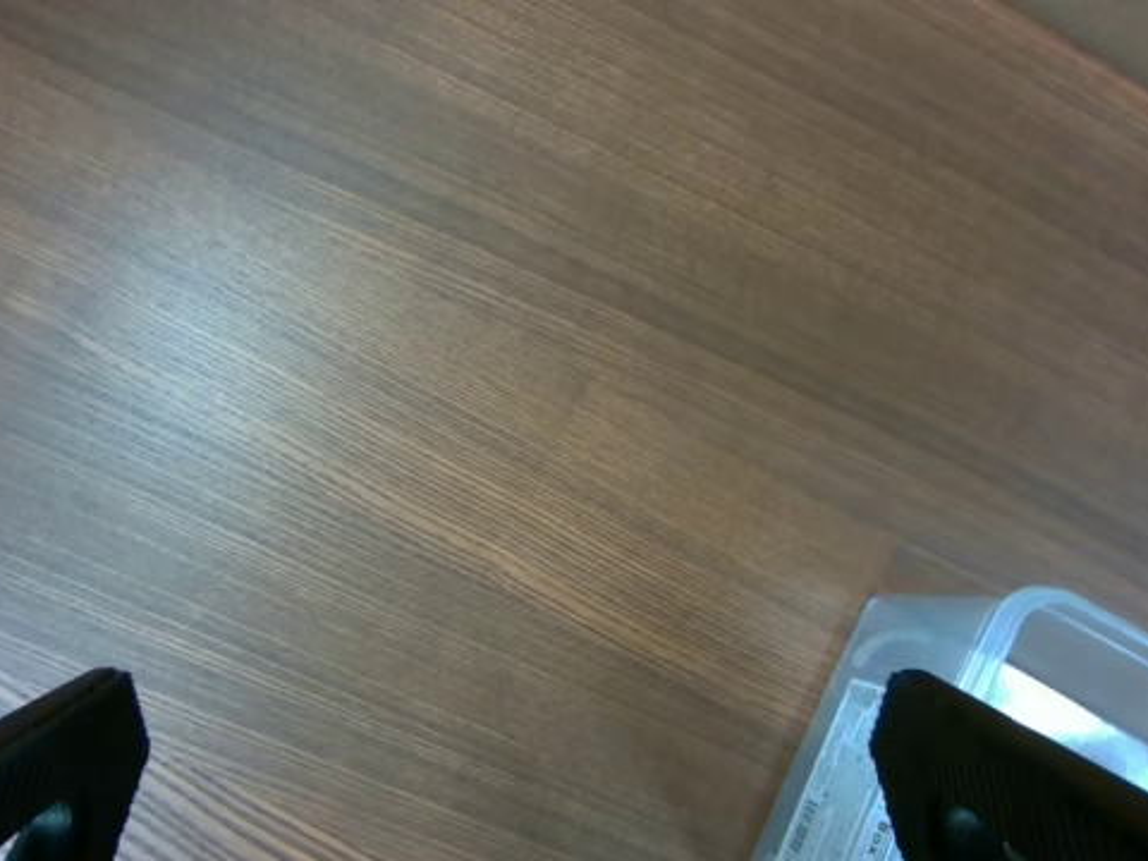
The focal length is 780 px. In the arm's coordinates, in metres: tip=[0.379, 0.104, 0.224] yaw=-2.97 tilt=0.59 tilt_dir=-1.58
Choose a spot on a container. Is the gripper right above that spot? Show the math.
Container: at (1036, 654)
Spot straight below the gripper: (442, 582)
Offset right in the image ~ 0.277 m
Offset up in the image ~ -0.033 m
Image right, in the arm's axes = (cos(yaw), sin(yaw)) = (cos(-2.97), sin(-2.97)) = (-0.985, -0.171)
Image up, in the arm's axes = (-sin(yaw), cos(yaw)) = (0.171, -0.985)
Move = offset right * image right + offset up * image up = 0.277 * (-0.985, -0.171) + (-0.033) * (0.171, -0.985) = (-0.278, -0.015) m
Target = tip + move = (0.379, 0.104) + (-0.278, -0.015) = (0.101, 0.089) m
Length of the move = sqrt((-0.278)**2 + (-0.015)**2) = 0.278 m
Lined up (within 0.02 m)? 0.278 >= 0.02, so no
